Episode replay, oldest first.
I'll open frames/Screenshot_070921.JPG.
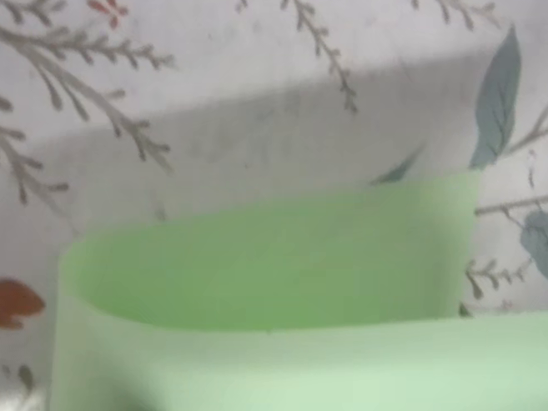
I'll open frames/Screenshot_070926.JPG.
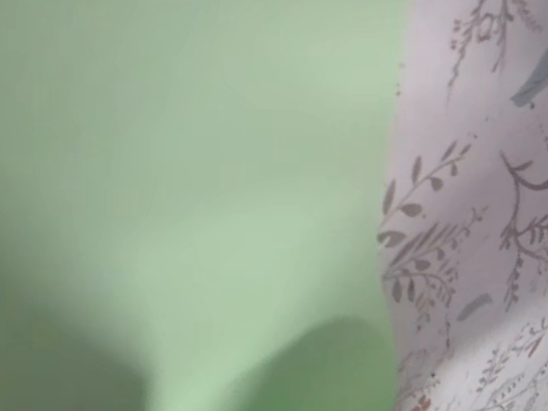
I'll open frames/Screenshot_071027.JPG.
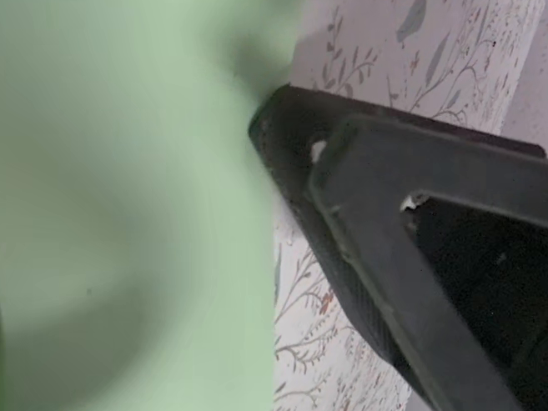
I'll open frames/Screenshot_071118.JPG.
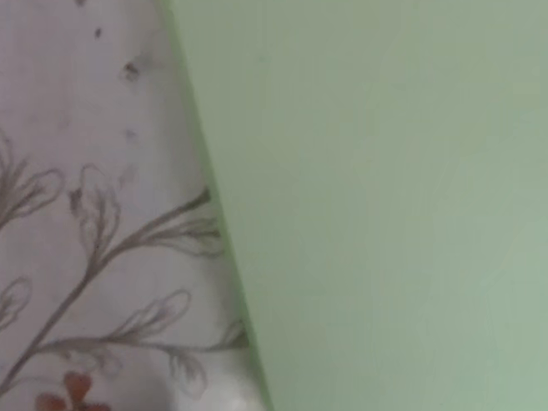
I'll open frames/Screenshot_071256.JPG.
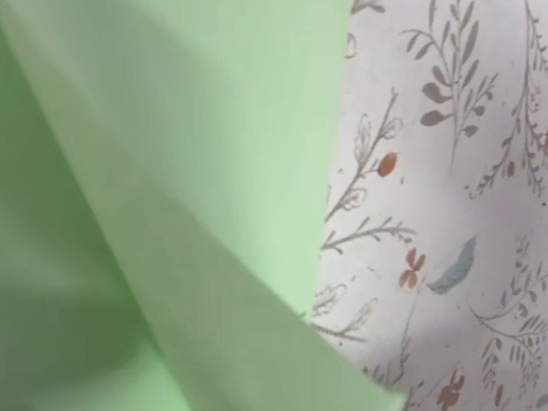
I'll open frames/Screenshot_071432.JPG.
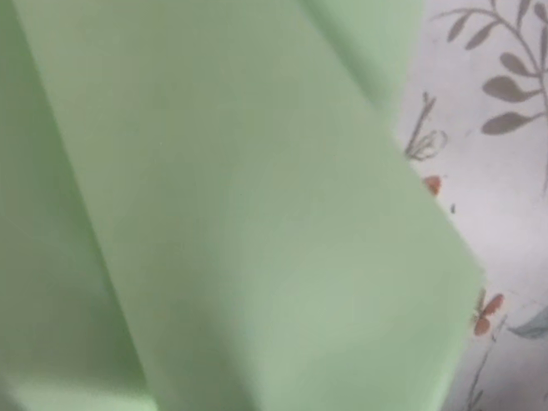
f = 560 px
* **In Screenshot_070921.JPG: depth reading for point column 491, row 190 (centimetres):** 14
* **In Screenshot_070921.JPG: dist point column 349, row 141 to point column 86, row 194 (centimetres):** 5
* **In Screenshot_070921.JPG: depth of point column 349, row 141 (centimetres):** 11
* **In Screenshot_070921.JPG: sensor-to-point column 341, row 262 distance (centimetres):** 12
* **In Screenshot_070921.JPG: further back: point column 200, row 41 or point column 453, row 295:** point column 453, row 295
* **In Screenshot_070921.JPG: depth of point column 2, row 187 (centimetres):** 8
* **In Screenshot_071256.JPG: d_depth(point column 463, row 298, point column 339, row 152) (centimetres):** 7
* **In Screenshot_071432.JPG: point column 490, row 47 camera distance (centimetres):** 11
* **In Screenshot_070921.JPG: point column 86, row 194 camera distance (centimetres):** 9
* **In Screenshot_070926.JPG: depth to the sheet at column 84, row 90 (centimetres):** 7
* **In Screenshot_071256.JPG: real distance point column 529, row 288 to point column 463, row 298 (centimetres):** 6
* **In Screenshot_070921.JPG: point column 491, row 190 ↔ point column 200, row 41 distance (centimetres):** 8
